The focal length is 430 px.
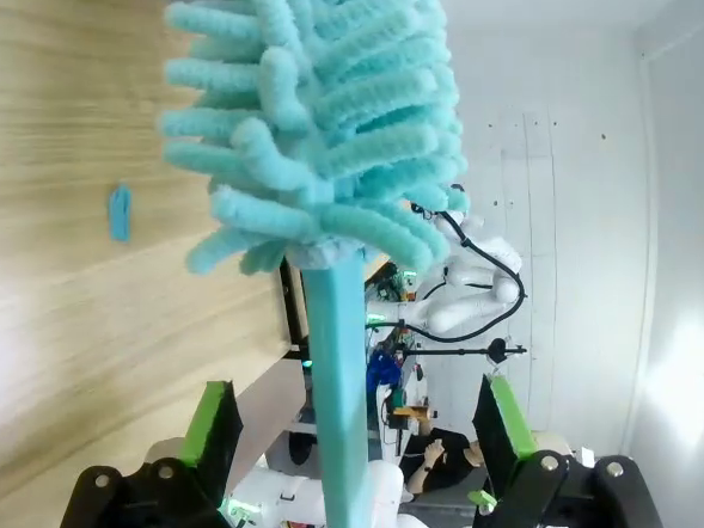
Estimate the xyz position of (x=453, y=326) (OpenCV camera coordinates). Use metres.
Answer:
(0.451, 0.277, 1.880)

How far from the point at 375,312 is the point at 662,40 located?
2.411 meters

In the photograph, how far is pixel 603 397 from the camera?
3.059 metres

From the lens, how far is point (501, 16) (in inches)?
99.34

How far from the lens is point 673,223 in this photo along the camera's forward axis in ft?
7.485

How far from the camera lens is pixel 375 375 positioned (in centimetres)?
202.5

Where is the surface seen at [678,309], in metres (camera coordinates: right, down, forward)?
(2.127, 0.286, 2.257)

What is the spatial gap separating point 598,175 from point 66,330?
327.7cm

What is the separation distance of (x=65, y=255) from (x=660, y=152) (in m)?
3.212

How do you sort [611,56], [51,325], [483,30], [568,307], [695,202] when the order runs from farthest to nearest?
1. [568,307]
2. [483,30]
3. [611,56]
4. [695,202]
5. [51,325]

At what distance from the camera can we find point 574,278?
2.959 m

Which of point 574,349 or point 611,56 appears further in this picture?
point 574,349

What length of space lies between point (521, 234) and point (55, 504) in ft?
10.632

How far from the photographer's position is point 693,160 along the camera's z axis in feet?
6.266

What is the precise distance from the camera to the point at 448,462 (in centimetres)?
244.4

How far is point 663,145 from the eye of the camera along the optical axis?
2.274 meters

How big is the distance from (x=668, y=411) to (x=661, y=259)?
1.067 meters

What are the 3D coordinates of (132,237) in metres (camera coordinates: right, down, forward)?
(-0.087, -0.011, 0.156)

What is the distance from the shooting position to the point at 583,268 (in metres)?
2.917

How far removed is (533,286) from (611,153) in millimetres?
1155

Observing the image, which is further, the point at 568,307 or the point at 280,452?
the point at 568,307

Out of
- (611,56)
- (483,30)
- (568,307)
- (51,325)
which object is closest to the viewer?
(51,325)
